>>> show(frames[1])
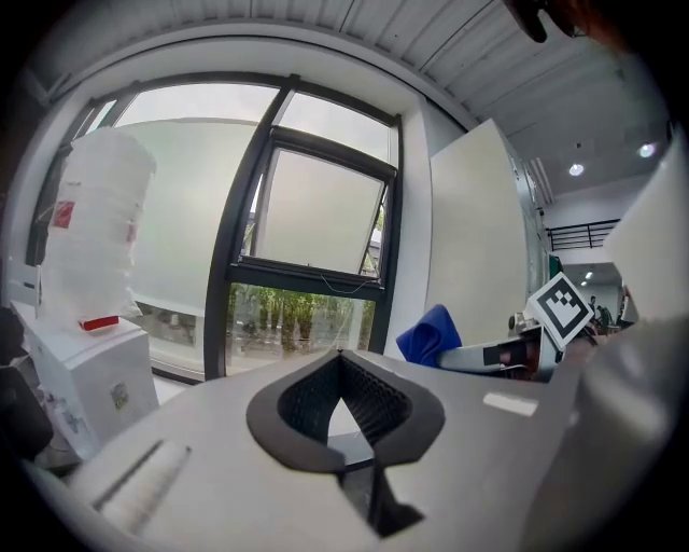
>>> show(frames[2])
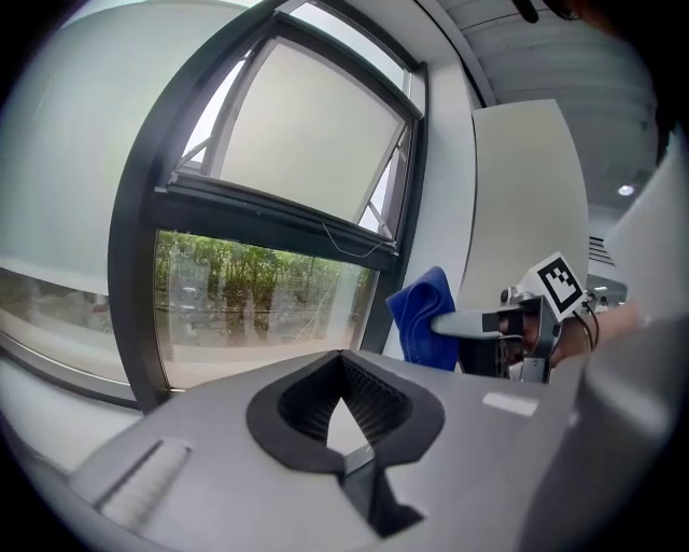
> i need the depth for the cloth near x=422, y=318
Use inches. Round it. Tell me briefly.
Depth: 6 inches.
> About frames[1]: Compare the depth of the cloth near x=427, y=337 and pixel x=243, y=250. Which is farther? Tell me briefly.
Pixel x=243, y=250, it's more distant.
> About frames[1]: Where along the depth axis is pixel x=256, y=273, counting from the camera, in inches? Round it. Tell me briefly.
29 inches, roughly.
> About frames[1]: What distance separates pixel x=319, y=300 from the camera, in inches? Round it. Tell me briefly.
It's about 40 inches away.
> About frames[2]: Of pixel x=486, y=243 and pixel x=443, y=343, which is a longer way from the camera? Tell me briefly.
Farther: pixel x=486, y=243
